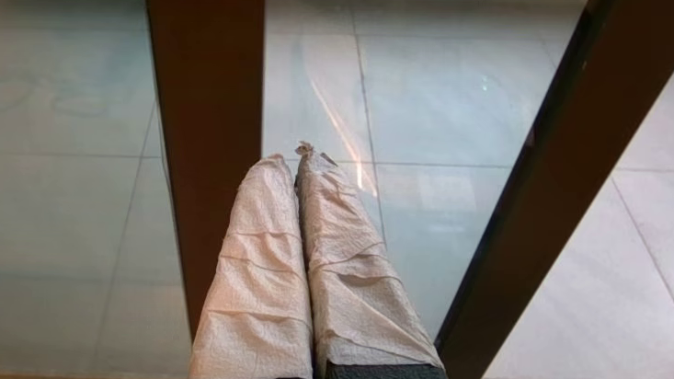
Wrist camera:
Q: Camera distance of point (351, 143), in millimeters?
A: About 615 mm from the camera.
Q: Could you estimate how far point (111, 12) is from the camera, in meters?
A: Approximately 0.424 m.
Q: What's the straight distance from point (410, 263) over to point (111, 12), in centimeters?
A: I'd say 49.4 cm.
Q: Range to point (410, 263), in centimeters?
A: That's 78.0 cm.
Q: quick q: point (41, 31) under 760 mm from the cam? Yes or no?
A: Yes
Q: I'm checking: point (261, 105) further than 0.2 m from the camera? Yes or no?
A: Yes
